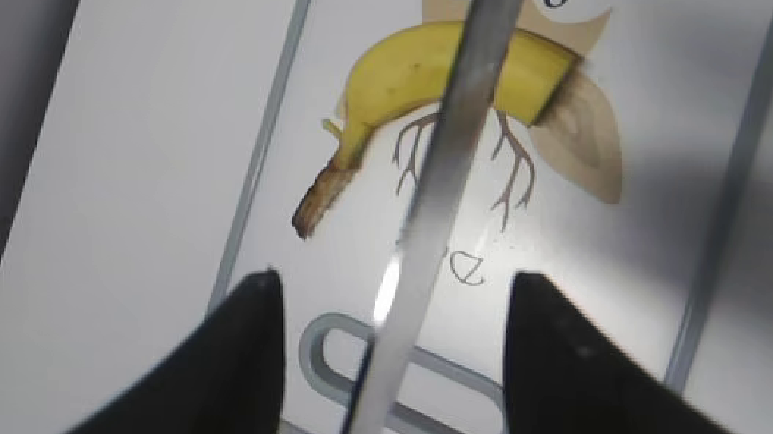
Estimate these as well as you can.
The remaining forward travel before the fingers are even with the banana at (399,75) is 0.218 m.
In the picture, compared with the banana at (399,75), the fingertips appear lower.
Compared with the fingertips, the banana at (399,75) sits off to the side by 0.006 m right.
